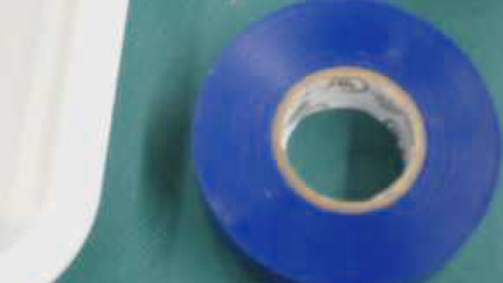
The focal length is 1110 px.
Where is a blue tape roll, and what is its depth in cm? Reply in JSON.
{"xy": [313, 56], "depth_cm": 26.9}
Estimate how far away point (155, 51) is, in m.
0.283
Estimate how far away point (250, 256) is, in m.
0.257
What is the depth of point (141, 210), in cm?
27.3
